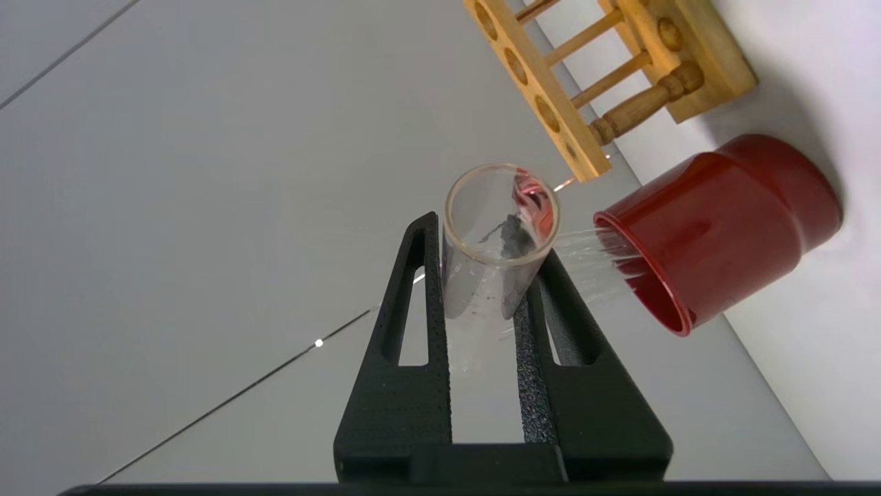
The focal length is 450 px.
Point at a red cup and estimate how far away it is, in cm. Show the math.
Position in the image: (716, 227)
Edges: (683, 162), (760, 288)
Span in pixels = √((760 − 683)² + (288 − 162)²) = 148 px
True span ≈ 7.5 cm
Distance from the camera = focal length × true span / span in pixels = 450 × 7.5 / 148 = 22.8 cm
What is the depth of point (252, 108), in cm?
45.4
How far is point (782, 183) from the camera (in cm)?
21.0
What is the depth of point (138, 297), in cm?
48.0
